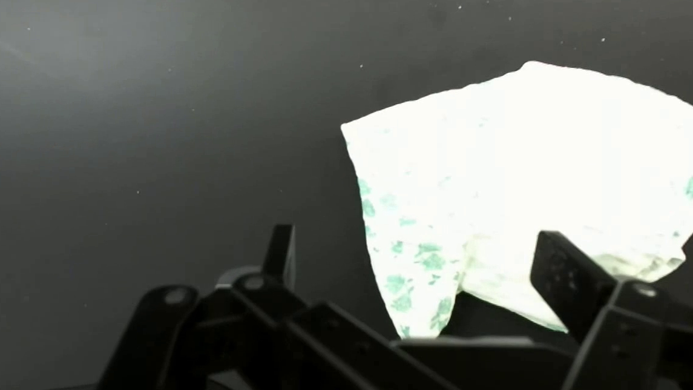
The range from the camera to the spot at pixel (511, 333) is 30.8 centimetres.
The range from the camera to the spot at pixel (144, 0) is 28.2 centimetres.
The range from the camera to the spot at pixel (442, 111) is 25.4 centimetres.
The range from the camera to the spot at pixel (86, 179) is 31.9 centimetres.
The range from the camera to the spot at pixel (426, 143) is 25.3 centimetres.
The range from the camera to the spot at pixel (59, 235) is 33.4 centimetres.
